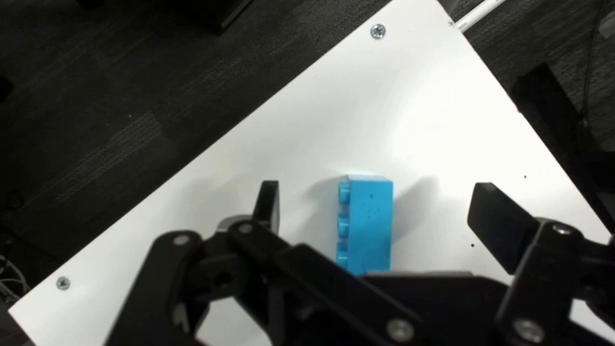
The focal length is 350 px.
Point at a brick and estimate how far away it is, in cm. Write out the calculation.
Location: (370, 226)
Opposite edges: (337, 224), (392, 226)
Span in the image = √((392 − 337)² + (226 − 224)²) = 55 px
Actual span ≈ 2.5 cm
Depth = focal length × actual span / span in the image = 350 × 2.5 / 55 = 15.9 cm
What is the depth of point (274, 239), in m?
0.107
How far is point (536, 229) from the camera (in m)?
0.122
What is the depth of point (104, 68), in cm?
104.0
